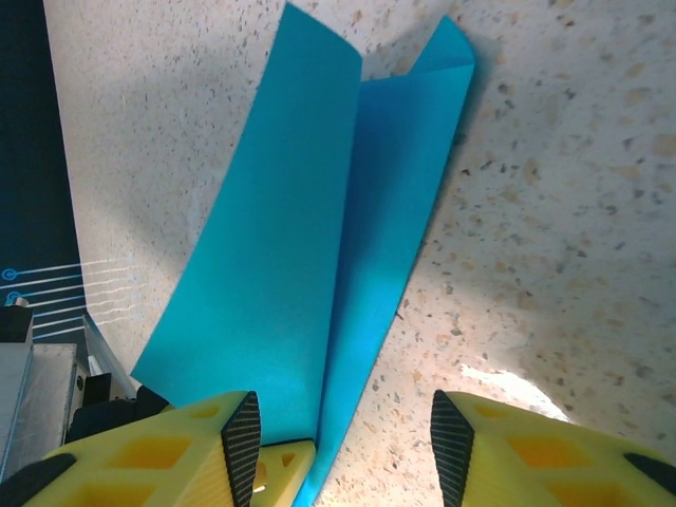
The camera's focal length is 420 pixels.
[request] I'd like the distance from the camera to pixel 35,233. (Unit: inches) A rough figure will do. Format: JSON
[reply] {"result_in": 25}
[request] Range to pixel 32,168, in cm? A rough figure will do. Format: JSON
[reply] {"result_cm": 62}
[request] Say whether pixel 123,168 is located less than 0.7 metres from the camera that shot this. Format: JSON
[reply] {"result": true}
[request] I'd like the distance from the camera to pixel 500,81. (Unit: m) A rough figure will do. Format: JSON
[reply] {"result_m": 0.09}
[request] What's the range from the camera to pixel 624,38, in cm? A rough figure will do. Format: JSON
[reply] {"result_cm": 7}
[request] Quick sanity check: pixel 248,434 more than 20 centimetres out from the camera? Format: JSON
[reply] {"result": false}
